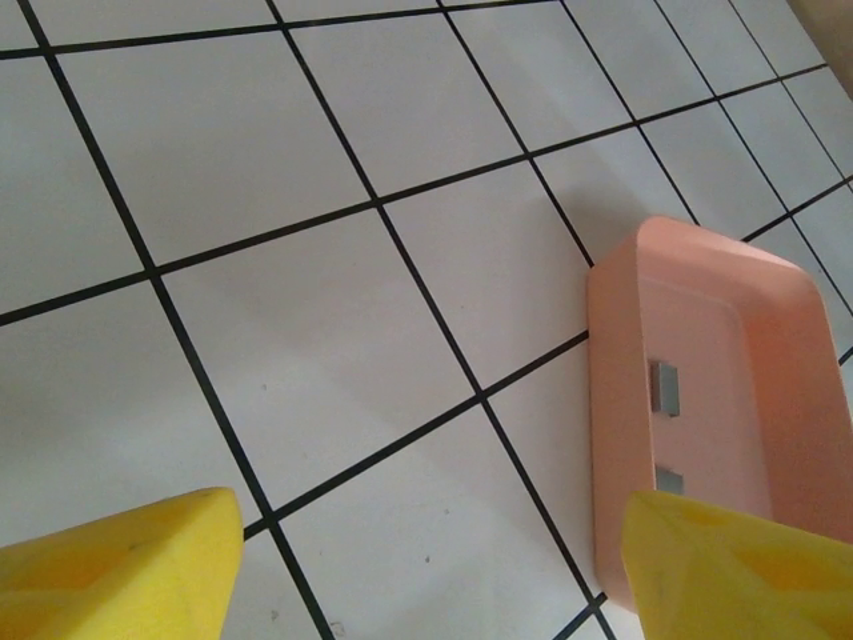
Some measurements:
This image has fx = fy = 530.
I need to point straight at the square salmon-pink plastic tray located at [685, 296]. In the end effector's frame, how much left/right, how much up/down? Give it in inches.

Go 5.8 in right and 1.9 in down.

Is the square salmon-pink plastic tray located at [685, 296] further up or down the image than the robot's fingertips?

The square salmon-pink plastic tray located at [685, 296] is further up in the image.

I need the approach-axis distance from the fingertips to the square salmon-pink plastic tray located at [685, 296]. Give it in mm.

Roughly 208 mm ahead of the tips.

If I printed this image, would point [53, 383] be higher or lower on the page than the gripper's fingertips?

In the image, point [53, 383] appears higher than the gripper's fingertips.

